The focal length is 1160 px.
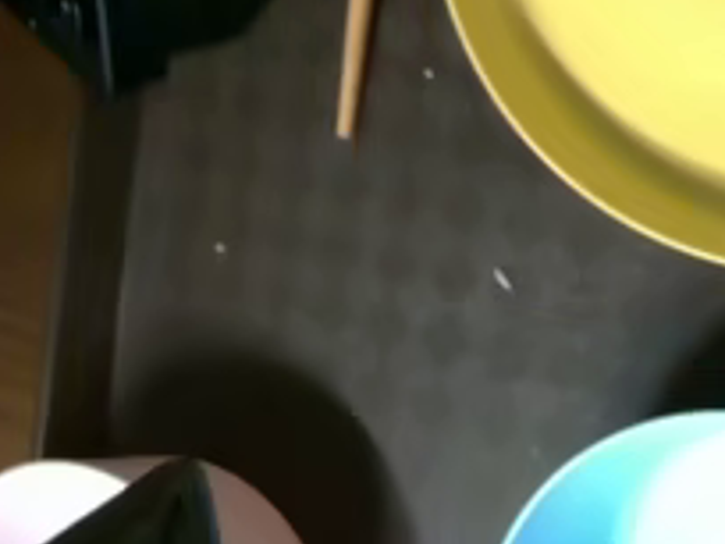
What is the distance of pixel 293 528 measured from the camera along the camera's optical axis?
33.8 cm

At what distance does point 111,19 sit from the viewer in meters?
0.22

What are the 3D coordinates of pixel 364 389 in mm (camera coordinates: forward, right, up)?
(319, 2, -31)

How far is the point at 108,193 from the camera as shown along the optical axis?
1.183 feet

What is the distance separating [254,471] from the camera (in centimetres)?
34.3

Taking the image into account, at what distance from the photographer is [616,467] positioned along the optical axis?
252mm

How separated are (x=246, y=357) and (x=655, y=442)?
13.2 cm

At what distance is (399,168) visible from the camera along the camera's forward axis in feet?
1.00

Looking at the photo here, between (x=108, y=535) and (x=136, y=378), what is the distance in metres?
0.28

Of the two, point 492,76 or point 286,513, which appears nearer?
point 492,76

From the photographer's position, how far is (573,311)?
283 mm

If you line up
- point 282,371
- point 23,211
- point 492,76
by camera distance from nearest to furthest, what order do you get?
point 492,76
point 282,371
point 23,211

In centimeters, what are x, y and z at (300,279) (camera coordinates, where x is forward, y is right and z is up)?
(32.6, -1.6, -0.1)

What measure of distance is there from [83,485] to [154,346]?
0.171ft

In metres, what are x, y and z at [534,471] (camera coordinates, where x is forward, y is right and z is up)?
(0.294, 0.044, -0.050)

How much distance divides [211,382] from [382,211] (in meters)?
0.08

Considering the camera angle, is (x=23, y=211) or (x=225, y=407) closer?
(x=225, y=407)

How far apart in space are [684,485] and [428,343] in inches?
3.00

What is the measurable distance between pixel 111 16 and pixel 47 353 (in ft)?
0.59

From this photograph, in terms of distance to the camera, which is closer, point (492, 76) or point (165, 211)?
point (492, 76)

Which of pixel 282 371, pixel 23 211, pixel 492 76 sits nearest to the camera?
pixel 492 76

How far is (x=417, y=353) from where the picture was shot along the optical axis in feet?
1.01

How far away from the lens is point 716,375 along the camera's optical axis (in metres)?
0.27
